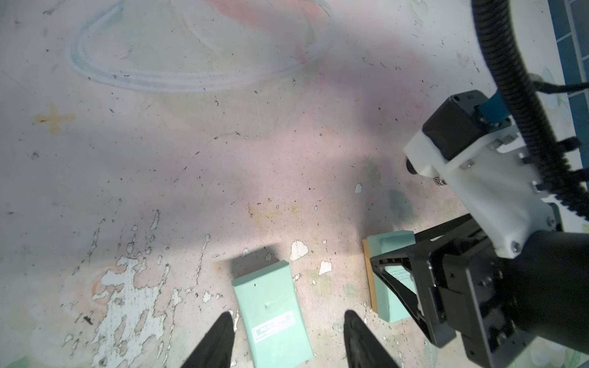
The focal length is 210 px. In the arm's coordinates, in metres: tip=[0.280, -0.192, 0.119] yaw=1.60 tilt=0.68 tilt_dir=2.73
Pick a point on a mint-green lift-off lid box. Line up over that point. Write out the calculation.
Mint-green lift-off lid box: pixel (264, 289)
Where the gripper would land: (255, 274)
Error right in the image ≈ 0.008 m
Error up in the image ≈ -0.010 m
Image right, in the arm's axes = (cos(yaw), sin(yaw)) = (cos(1.60), sin(1.60)) = (-0.029, 1.000)
Image up, in the arm's axes = (-sin(yaw), cos(yaw)) = (-1.000, -0.029)
Move = error right * image right + error up * image up = 0.008 * (-0.029, 1.000) + (-0.010) * (-1.000, -0.029) = (0.010, 0.008) m
New position = tip + move = (0.280, -0.192) + (0.010, 0.008) = (0.290, -0.184) m
Length of the move = sqrt(0.010^2 + 0.008^2) = 0.013 m
Lined up to begin with (within 0.02 m)? 0.013 < 0.02, so yes
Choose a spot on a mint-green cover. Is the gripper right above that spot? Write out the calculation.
Mint-green cover: pixel (383, 243)
Where the gripper would land: (255, 274)
Error right in the image ≈ 0.129 m
Error up in the image ≈ 0.021 m
Image right, in the arm's axes = (cos(yaw), sin(yaw)) = (cos(1.60), sin(1.60)) = (-0.029, 1.000)
Image up, in the arm's axes = (-sin(yaw), cos(yaw)) = (-1.000, -0.029)
Move = error right * image right + error up * image up = 0.129 * (-0.029, 1.000) + 0.021 * (-1.000, -0.029) = (-0.025, 0.128) m
New position = tip + move = (0.280, -0.192) + (-0.025, 0.128) = (0.255, -0.064) m
Length of the move = sqrt((-0.025)^2 + 0.128^2) = 0.130 m
Lined up (within 0.02 m)? 0.130 >= 0.02, so no
